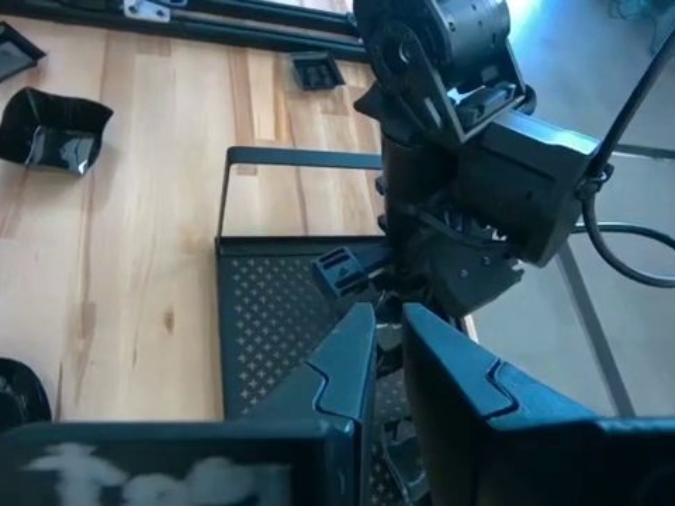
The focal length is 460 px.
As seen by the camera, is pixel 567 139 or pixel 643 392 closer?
pixel 567 139

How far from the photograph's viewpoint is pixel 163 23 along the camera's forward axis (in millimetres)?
558

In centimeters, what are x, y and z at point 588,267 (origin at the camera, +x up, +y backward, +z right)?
(-5.8, -177.7, 100.0)

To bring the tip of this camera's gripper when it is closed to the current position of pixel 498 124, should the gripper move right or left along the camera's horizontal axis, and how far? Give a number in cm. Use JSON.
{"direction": "right", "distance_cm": 7.3}

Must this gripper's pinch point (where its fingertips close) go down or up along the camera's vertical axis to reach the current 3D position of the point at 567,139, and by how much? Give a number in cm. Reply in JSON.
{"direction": "up", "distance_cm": 7.7}

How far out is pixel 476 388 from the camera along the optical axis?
2.61 inches

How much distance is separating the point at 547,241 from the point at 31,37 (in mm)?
579

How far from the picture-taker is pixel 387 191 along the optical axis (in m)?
0.321

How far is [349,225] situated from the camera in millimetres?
523

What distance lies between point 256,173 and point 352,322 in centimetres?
44.8

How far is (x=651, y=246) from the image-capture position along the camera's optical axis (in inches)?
76.59

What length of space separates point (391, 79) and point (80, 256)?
332 mm

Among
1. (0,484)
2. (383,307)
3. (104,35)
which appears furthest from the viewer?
(104,35)

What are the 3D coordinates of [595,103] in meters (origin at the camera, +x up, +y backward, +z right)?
(0.794, -2.354, 1.369)

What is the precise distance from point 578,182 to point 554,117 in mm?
2263

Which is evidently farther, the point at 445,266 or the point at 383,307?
the point at 383,307

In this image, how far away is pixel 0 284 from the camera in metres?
0.398

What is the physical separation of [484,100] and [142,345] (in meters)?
0.341

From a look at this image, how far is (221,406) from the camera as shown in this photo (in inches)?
15.85

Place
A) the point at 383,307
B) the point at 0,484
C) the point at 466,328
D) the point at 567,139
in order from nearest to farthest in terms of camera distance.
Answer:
1. the point at 0,484
2. the point at 567,139
3. the point at 383,307
4. the point at 466,328

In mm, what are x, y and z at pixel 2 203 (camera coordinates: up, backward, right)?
(46, -428, -307)

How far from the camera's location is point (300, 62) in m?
0.609

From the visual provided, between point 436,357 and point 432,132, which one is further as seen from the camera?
point 432,132

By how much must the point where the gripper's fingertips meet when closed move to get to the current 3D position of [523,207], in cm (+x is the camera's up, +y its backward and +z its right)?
(4.4, -14.3, 9.0)

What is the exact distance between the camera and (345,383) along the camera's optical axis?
0.069m

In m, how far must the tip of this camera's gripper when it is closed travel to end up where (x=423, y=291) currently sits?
0.235

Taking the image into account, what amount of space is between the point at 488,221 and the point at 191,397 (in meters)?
0.289
